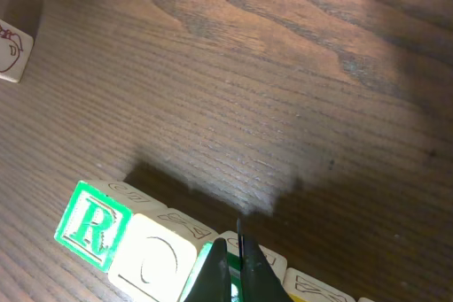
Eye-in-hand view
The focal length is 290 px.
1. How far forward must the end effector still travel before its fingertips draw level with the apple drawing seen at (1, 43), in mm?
99 millimetres.
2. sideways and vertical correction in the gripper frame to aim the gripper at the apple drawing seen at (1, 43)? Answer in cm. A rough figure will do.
Left by 13 centimetres, then up by 6 centimetres.
